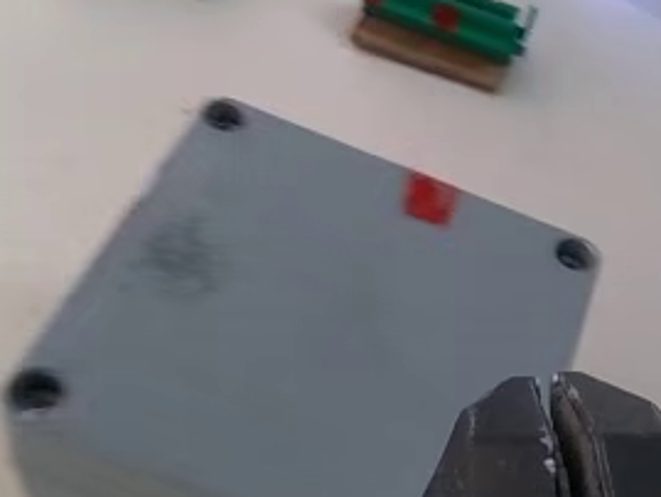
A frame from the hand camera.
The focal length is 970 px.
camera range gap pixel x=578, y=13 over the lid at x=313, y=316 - 14.9 centimetres
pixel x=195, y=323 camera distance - 14.7 centimetres
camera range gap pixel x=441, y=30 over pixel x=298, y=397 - 12.7 centimetres
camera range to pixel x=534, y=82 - 27.9 centimetres
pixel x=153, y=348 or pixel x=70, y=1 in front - pixel x=153, y=348
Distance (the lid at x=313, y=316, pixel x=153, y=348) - 2.4 centimetres
